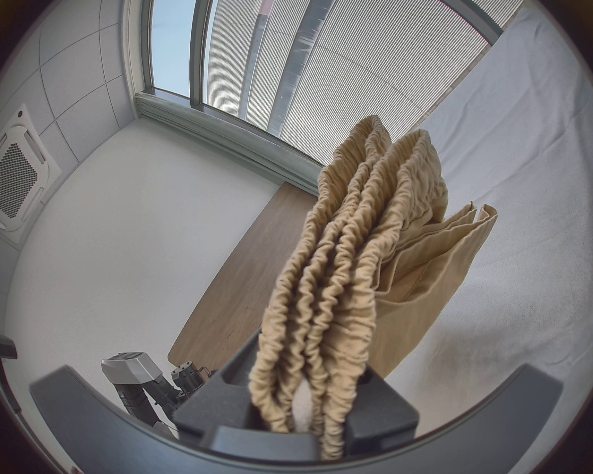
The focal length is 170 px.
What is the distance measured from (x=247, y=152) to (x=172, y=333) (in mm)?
1359

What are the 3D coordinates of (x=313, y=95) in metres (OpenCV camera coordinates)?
(0.108, -0.889, 0.849)

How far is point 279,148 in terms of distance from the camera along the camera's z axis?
1.134 metres

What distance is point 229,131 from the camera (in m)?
1.104

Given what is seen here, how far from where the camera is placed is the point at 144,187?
1020 millimetres

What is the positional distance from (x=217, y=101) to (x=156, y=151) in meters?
0.737

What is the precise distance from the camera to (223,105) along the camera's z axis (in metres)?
1.125

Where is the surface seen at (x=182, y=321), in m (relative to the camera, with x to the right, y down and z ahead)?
(-0.660, 0.490, 0.782)

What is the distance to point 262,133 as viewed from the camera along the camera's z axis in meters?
1.208

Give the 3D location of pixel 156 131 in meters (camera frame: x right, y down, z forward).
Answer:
(-1.483, -1.123, 1.236)

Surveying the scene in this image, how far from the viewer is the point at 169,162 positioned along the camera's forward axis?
1166 millimetres

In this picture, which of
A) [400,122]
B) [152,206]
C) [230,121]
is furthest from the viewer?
[230,121]

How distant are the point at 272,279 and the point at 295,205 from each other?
1.966 ft

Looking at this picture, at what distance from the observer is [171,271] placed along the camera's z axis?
883 millimetres

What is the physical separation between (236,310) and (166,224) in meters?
0.779

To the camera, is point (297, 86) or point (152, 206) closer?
point (297, 86)

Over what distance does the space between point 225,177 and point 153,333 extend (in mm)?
1237

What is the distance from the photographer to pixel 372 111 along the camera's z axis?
0.783m

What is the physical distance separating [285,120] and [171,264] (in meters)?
1.263

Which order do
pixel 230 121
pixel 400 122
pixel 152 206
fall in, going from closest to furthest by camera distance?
pixel 400 122 → pixel 152 206 → pixel 230 121

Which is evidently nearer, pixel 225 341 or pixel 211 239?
pixel 225 341

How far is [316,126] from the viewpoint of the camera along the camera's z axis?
1.014 m
